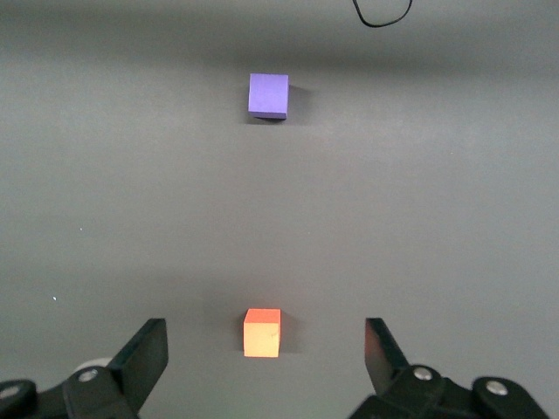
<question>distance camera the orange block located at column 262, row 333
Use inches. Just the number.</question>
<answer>22.8</answer>
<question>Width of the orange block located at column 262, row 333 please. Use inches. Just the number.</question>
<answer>2.5</answer>
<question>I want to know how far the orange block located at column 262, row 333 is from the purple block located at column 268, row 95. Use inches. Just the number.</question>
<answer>15.5</answer>
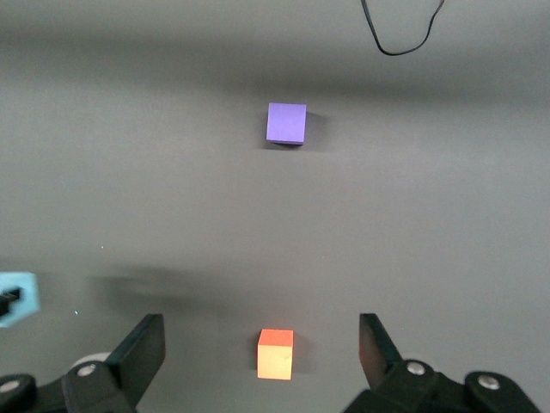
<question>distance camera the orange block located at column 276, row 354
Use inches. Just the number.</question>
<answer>22.8</answer>
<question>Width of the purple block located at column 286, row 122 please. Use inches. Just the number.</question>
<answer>2.5</answer>
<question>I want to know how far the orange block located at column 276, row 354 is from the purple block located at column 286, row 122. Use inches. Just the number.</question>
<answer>15.6</answer>
